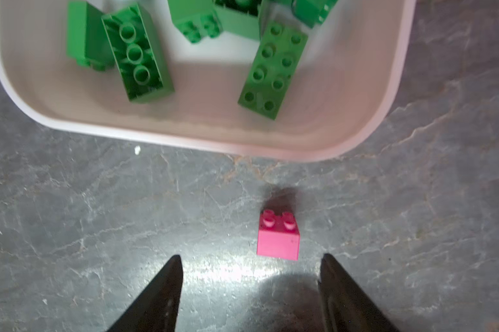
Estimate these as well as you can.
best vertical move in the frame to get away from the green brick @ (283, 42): down
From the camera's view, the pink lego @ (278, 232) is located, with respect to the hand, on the right.
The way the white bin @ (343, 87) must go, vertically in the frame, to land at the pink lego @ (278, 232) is down.
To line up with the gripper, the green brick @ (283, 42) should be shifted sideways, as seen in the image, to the left.
